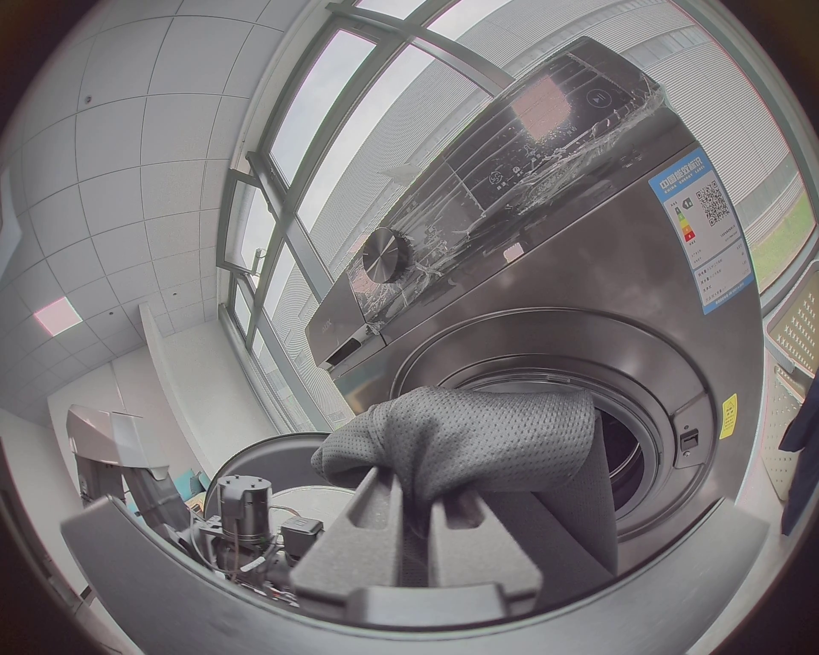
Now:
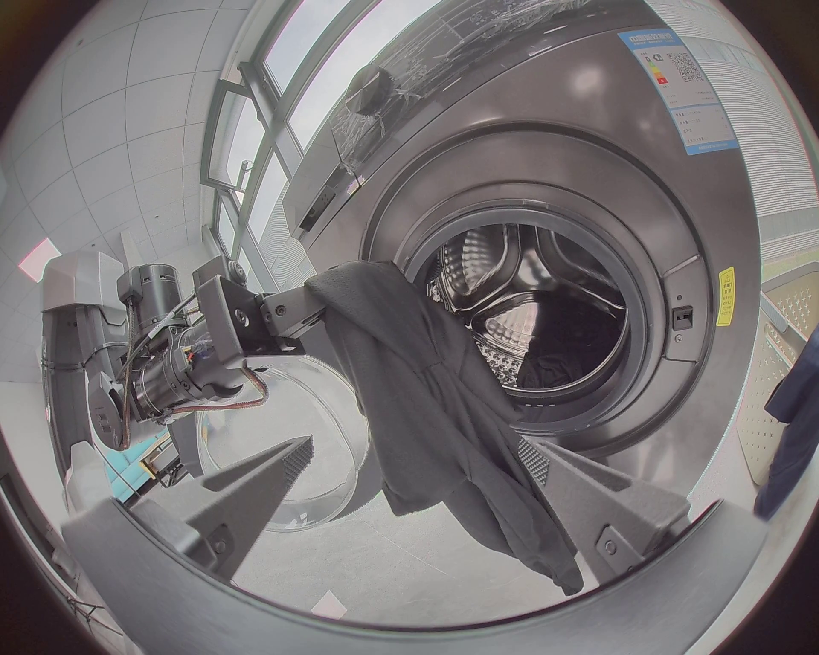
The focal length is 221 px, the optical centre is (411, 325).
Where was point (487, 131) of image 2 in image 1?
[509, 313]
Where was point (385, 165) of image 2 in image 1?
[410, 332]
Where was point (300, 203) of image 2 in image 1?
[326, 344]
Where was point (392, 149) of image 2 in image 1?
[416, 319]
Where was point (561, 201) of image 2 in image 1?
[579, 371]
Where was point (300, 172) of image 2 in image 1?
[321, 313]
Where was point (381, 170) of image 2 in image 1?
[406, 335]
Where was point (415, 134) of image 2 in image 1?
[438, 309]
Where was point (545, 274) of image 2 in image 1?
hidden
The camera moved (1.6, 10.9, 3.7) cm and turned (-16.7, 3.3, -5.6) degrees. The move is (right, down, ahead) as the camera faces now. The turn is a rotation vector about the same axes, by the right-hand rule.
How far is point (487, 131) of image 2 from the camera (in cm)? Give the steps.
Same point in image 1: (509, 313)
Lens distortion: too large to triangulate
Depth by eye ≈ 14.5 cm
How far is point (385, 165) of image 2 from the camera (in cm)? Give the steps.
Same point in image 1: (410, 332)
Lens distortion: too large to triangulate
Depth by eye ≈ 20.9 cm
